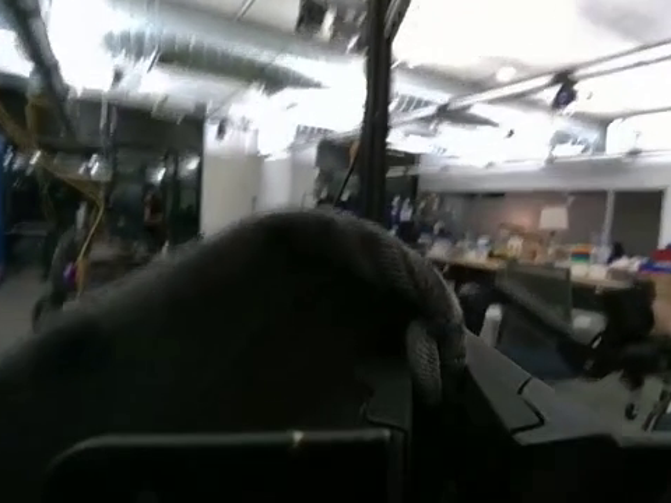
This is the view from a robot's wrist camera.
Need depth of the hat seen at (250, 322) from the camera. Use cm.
Depth: 11.1 centimeters.

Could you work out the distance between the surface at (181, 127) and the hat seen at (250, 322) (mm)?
5057 millimeters or so.

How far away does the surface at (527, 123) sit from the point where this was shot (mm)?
About 4765 millimeters from the camera.

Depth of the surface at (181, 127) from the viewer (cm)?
Approximately 476.0 centimeters.

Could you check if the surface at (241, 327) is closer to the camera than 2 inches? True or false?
False

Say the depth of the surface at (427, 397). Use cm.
It's roughly 8.2 centimeters from the lens.

